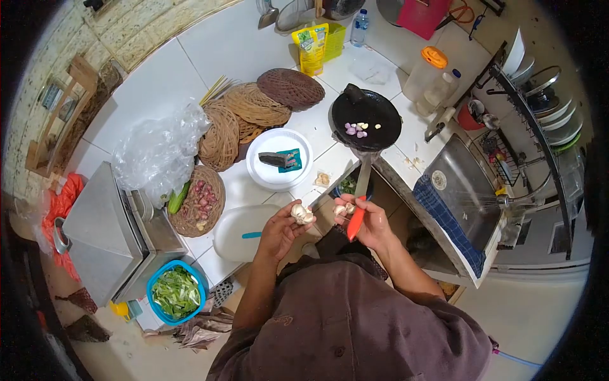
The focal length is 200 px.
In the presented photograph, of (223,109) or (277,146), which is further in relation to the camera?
(277,146)

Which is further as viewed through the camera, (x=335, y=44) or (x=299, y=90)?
(x=335, y=44)

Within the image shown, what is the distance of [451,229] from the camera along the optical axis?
1.792 feet

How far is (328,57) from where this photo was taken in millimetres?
676

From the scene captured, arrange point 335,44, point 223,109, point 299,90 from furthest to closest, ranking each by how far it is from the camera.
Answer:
point 335,44 → point 299,90 → point 223,109

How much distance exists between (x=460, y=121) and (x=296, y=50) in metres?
0.733

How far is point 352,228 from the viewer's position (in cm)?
40.2

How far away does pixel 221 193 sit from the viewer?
0.581 meters

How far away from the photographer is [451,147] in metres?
0.701

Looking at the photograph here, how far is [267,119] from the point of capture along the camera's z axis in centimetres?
57.0

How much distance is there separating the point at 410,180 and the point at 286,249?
476 mm

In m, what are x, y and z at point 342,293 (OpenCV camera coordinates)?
(0.068, 0.173, 0.279)

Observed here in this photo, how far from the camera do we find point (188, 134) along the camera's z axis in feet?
1.564

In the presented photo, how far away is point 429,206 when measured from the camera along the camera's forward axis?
1.889 ft

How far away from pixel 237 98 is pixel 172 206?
16.20 inches

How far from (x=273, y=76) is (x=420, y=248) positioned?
48.21 inches

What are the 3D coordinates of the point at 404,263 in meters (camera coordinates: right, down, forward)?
(0.220, 0.163, 0.348)

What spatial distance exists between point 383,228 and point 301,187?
297 mm

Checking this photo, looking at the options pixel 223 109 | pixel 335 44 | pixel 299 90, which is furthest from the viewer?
pixel 335 44

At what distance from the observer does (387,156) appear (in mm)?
627

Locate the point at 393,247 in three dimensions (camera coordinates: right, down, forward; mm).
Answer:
(199, 128, 369)

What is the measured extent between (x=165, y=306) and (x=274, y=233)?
0.508 m
